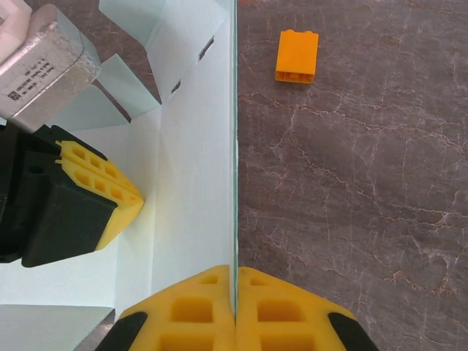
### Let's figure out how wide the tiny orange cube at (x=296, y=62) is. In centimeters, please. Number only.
3.1

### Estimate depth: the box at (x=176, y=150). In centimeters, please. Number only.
17.0

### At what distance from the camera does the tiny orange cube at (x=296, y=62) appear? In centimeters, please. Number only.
23.3

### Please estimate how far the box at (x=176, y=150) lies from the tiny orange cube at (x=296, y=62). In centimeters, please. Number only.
13.0

